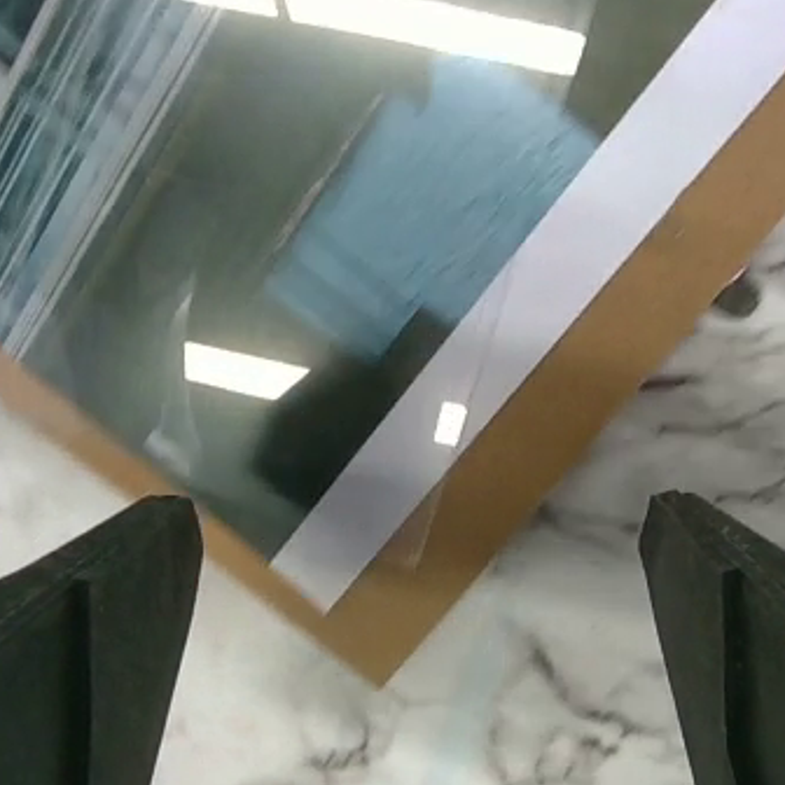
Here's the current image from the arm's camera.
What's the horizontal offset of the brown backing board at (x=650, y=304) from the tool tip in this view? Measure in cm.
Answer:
Right by 3.7 centimeters
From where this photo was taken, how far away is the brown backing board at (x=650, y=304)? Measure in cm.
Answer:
Roughly 14.7 centimeters
